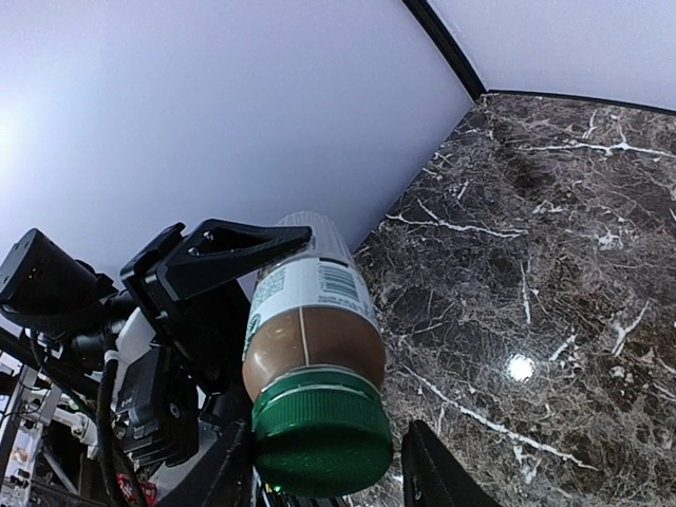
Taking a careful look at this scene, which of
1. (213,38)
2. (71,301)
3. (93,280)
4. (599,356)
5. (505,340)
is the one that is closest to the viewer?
(71,301)

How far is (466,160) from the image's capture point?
0.603 m

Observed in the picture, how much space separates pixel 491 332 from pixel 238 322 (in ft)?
1.032

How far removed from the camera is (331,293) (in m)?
0.132

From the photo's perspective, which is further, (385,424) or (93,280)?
(93,280)

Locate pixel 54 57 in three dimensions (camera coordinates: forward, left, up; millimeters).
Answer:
(394, 427, 307)

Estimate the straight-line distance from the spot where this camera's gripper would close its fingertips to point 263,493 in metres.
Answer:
0.521

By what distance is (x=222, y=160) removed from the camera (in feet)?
1.883

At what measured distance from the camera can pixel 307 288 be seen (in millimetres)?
135

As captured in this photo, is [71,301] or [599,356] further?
[599,356]

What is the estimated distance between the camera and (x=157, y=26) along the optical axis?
44.9 cm

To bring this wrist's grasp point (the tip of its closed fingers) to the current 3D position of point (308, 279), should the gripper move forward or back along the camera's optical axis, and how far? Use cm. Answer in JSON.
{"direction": "forward", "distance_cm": 4.9}

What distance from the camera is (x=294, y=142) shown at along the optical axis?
0.613 m

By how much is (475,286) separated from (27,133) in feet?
2.351

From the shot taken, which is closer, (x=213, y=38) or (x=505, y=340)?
(x=505, y=340)

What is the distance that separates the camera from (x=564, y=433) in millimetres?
275

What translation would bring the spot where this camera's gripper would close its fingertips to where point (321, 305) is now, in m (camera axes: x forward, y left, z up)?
(0.030, 0.003, 0.034)

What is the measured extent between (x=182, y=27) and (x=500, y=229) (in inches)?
22.71

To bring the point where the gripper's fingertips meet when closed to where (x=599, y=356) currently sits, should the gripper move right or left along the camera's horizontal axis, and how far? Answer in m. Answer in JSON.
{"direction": "right", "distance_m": 0.279}

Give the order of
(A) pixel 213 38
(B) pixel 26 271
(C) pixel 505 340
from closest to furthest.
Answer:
(B) pixel 26 271 < (C) pixel 505 340 < (A) pixel 213 38

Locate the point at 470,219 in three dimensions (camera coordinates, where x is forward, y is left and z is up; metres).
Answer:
(0.525, -0.218, 0.054)

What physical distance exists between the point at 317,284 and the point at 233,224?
9.4 cm

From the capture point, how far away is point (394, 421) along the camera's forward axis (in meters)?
0.423

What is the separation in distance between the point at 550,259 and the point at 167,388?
43.3 centimetres

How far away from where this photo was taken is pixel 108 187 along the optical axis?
1.669ft

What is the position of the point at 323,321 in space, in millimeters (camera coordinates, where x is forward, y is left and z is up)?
(118, 1, -22)

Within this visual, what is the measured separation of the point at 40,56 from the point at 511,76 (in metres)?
0.847
